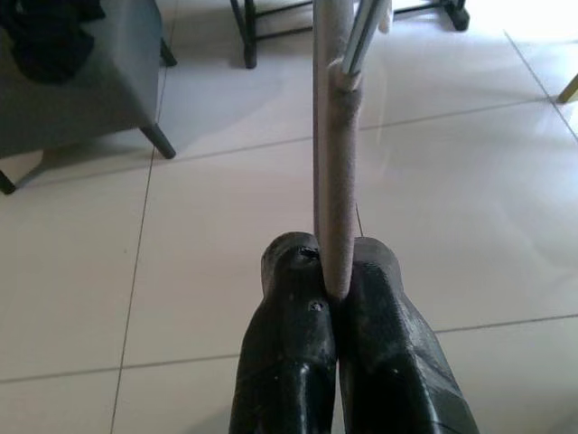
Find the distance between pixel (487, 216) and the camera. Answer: Maybe 81.9 centimetres.
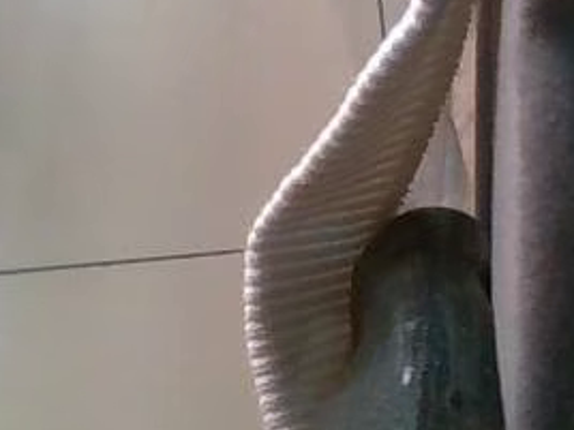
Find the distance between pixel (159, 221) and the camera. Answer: Maybe 89.0 centimetres.
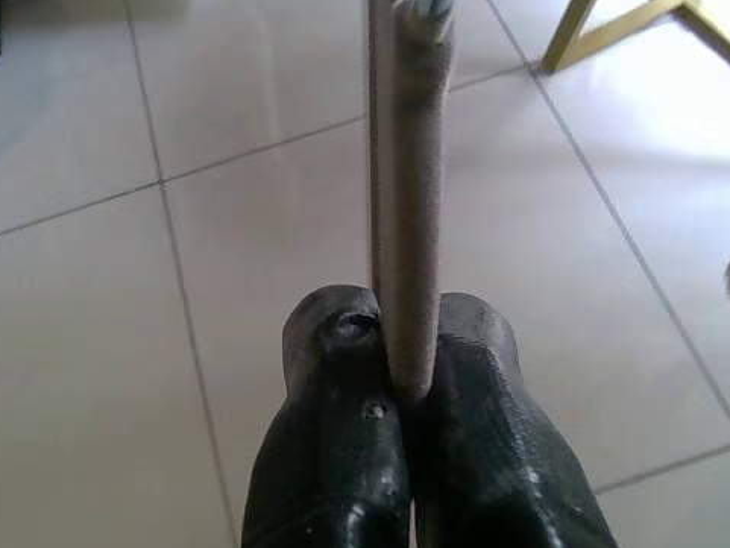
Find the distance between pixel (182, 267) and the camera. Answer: Maybe 79.2 centimetres.
